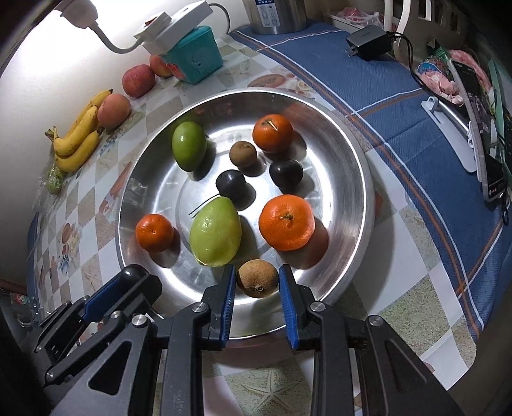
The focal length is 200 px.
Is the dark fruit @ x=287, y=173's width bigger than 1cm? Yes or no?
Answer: Yes
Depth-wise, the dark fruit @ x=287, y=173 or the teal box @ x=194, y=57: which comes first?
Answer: dark fruit
